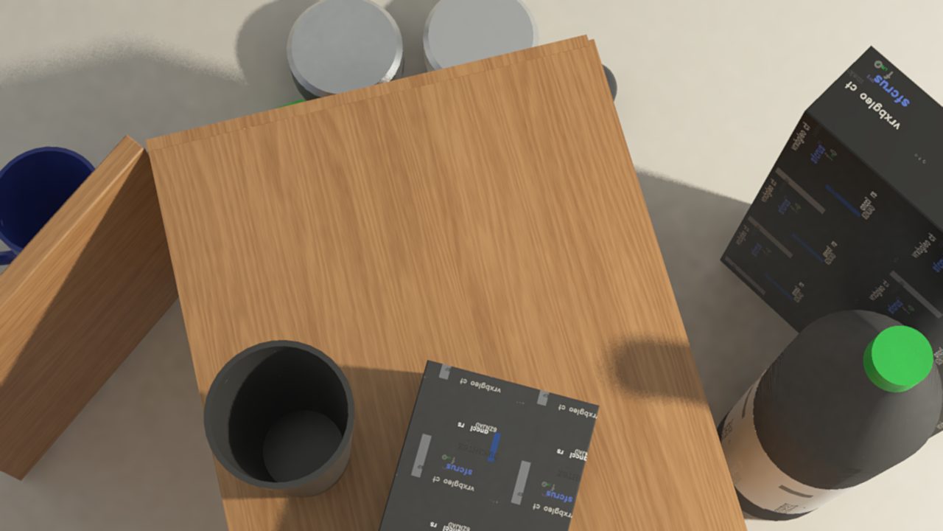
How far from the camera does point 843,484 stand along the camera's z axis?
0.829 meters

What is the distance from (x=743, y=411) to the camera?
0.893 m

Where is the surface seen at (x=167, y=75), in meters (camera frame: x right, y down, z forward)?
(-0.228, -0.142, 1.091)

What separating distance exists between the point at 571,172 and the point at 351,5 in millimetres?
313

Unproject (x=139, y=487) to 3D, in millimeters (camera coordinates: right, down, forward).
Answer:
(-229, 153, 1002)

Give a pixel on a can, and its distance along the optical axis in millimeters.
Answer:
(343,48), 1059 millimeters

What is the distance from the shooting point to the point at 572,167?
2.723 ft

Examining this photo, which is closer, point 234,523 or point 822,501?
point 234,523

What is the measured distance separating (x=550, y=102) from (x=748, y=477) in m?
0.274

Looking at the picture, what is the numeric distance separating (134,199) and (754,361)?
44.6 centimetres

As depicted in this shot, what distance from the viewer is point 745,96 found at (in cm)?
108.7

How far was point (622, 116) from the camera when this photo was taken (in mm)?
1082

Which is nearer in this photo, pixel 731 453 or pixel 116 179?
pixel 116 179

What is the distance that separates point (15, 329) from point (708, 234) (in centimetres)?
49.0

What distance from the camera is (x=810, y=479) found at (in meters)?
0.830

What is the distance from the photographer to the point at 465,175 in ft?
2.718

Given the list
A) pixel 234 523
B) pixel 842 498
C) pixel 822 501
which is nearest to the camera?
pixel 234 523

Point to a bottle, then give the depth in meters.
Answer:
[831, 414], 0.756 meters

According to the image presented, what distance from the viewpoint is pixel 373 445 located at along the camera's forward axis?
78.4 cm
